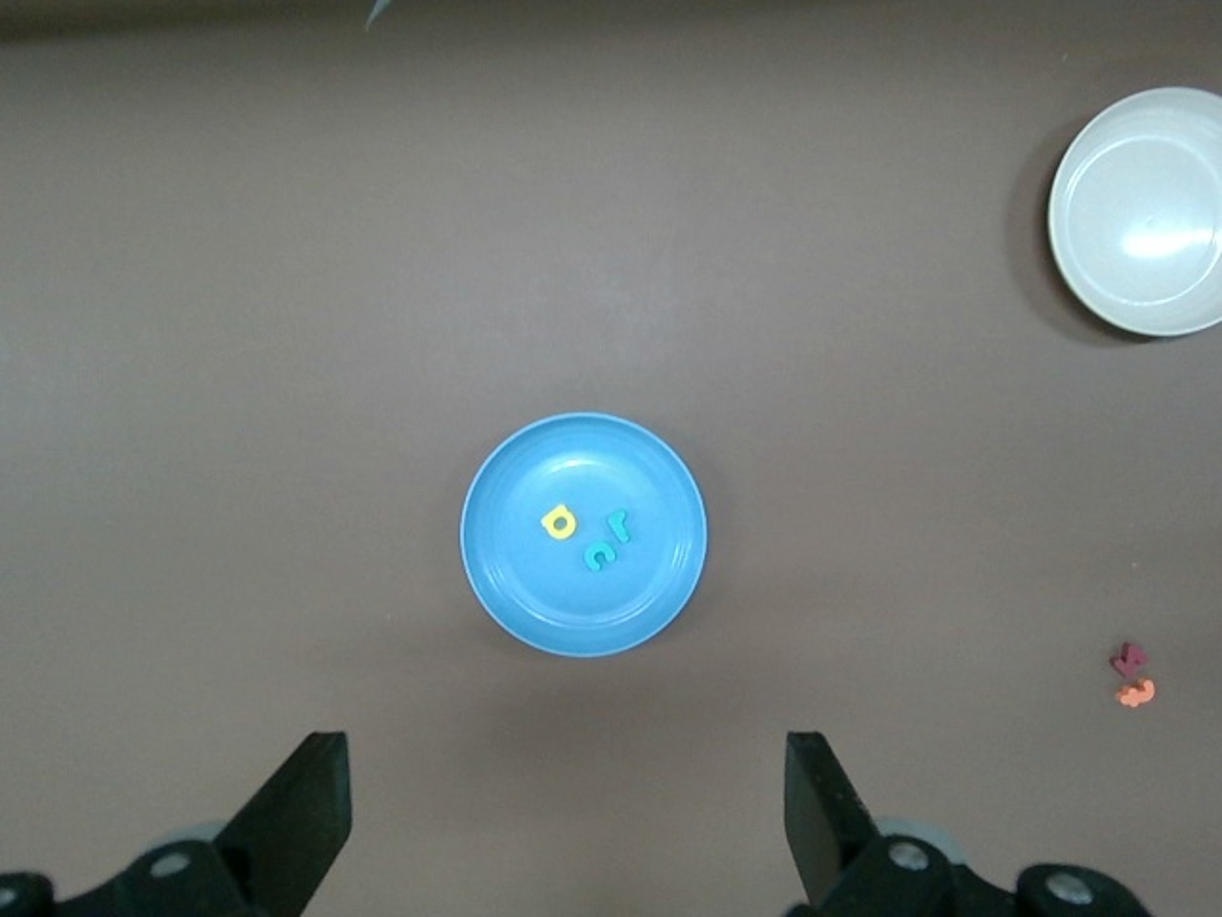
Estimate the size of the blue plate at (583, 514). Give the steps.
Actual span ~ 19.7 cm
Opposite edges: (461, 534), (705, 534)
Span in the image = 705 - 461 = 244 px
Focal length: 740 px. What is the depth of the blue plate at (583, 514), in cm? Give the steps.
Depth = focal length * actual span / span in the image = 740 * 19.7 / 244 = 59.7 cm
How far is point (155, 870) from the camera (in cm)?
10.2
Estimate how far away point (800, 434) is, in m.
0.622
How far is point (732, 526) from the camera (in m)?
0.624
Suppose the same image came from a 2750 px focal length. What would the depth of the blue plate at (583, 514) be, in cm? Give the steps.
Depth = focal length * actual span / span in the image = 2750 * 19.7 / 244 = 222.0 cm
